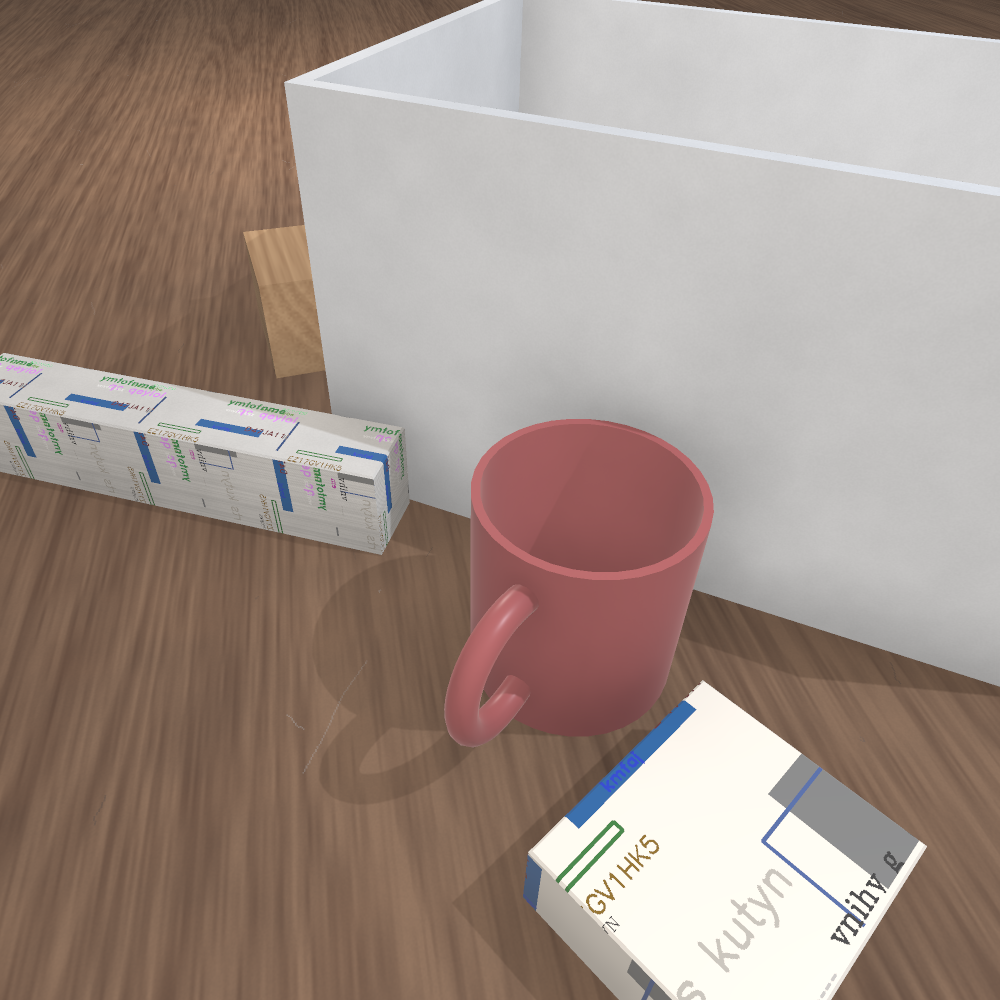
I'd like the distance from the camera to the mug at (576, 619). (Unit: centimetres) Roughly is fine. About 23 cm
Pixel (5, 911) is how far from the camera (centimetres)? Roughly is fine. About 22 cm
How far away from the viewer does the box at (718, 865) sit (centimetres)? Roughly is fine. About 21 cm
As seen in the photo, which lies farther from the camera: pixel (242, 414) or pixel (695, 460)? Pixel (242, 414)
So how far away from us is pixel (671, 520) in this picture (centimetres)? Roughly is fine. About 27 cm
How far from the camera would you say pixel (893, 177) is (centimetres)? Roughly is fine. About 21 cm
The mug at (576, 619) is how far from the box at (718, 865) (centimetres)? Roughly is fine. About 7 cm
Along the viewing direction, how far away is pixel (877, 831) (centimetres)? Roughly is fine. About 22 cm
